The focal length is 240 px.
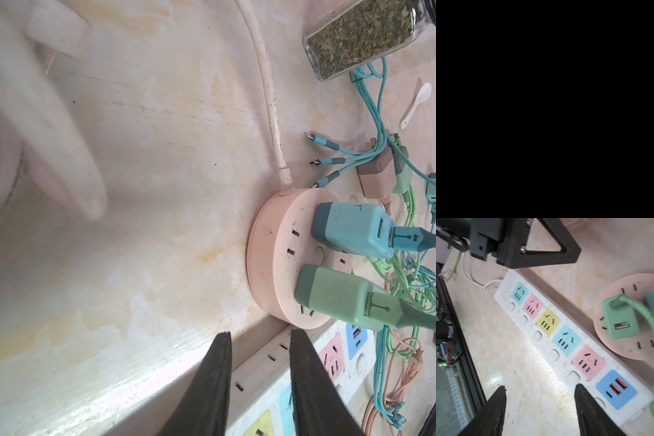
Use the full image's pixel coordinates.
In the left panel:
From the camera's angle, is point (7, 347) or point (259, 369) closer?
point (7, 347)

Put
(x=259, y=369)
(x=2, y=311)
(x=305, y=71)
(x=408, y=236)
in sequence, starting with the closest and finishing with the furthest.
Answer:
1. (x=2, y=311)
2. (x=408, y=236)
3. (x=259, y=369)
4. (x=305, y=71)

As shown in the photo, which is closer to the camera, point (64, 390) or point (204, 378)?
point (204, 378)

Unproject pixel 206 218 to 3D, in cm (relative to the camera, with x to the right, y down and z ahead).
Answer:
(-0.6, 0.0, 16.1)

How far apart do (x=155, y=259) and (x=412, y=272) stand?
365 mm

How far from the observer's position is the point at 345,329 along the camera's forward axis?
198mm

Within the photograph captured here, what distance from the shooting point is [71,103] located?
0.406 feet

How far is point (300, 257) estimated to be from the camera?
16.7 centimetres

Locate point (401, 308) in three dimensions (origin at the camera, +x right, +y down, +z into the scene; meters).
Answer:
(0.097, 0.045, 0.116)

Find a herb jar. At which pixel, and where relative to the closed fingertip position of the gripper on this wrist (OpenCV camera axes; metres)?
(360, 36), offset (0.095, -0.179, 0.073)

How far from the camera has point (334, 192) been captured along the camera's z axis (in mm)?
235

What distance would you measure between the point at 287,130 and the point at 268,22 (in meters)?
0.078

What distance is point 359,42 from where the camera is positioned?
171mm

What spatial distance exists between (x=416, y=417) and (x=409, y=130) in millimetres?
451

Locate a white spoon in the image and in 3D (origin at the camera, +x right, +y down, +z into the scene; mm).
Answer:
[418,99], at (332, -183, 344)

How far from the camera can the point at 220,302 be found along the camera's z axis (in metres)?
0.168

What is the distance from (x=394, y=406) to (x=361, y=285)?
0.308m

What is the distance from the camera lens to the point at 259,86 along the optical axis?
0.179m

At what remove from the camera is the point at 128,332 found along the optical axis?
141mm
